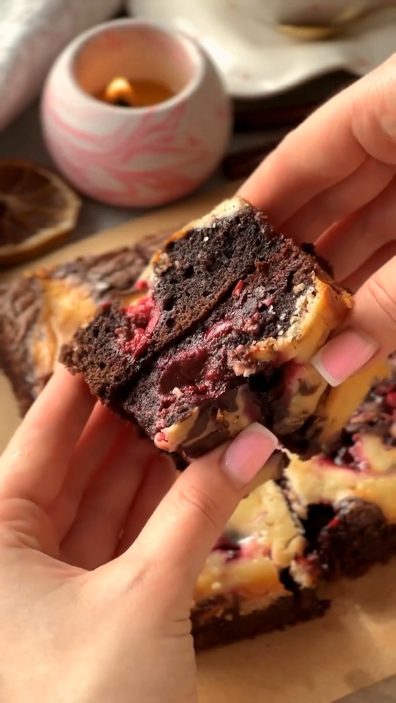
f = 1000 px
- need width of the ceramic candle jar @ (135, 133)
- Approximately 7.8 centimeters.
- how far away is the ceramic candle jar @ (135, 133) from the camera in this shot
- About 39.6 centimeters from the camera.
